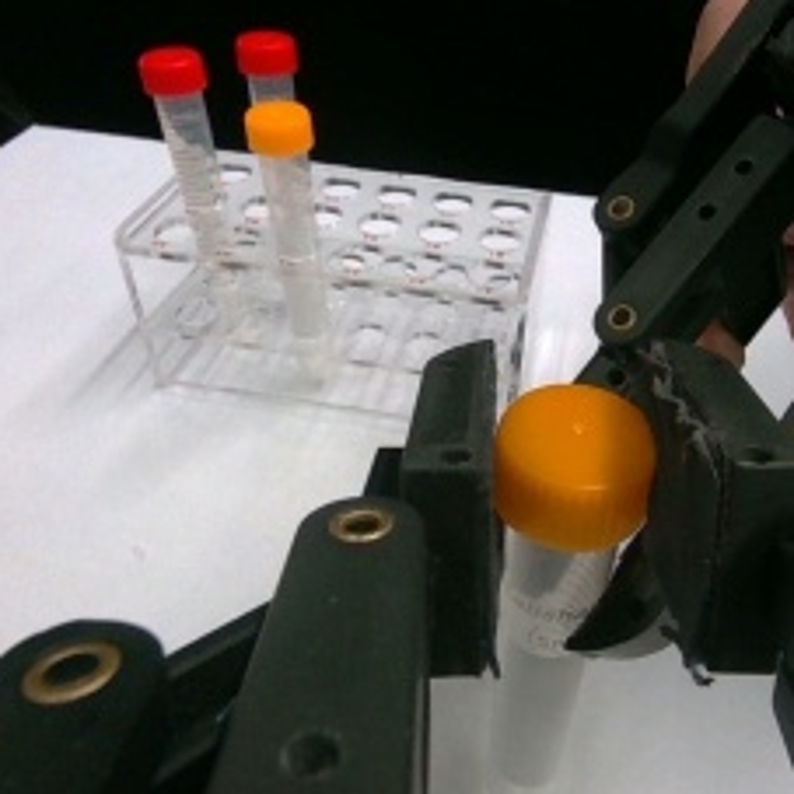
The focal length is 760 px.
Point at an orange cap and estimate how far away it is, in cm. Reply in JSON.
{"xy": [575, 442], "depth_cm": 9.0}
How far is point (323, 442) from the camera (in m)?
0.302
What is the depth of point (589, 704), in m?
0.227
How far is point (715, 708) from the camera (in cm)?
22.8
